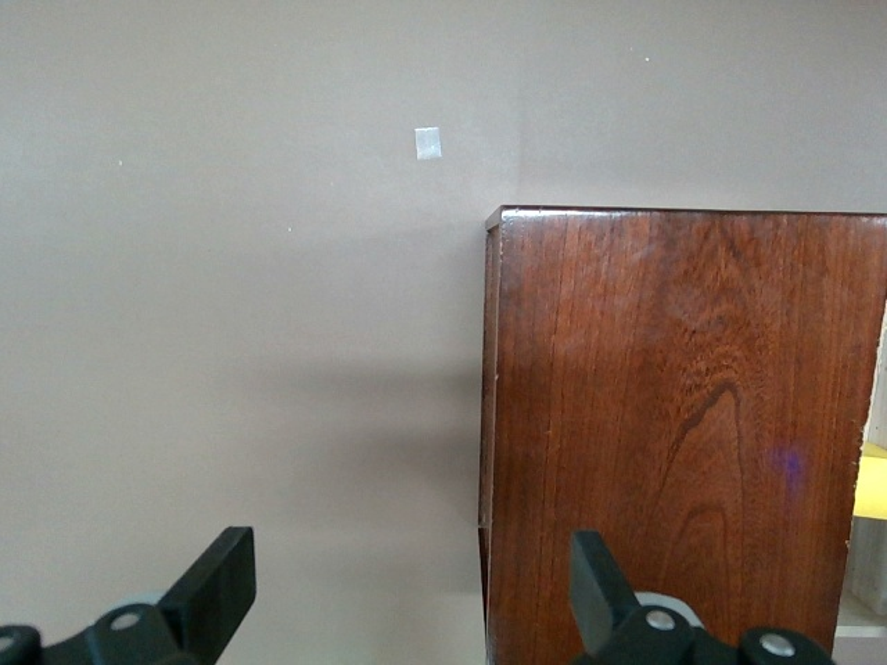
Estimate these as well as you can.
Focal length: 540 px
I need the approach-axis distance from the fingertips to the box at (679, 416).
0.200 meters

Give me the side offset to the box at (679, 416), measured from the fingertips.
right by 0.168 meters

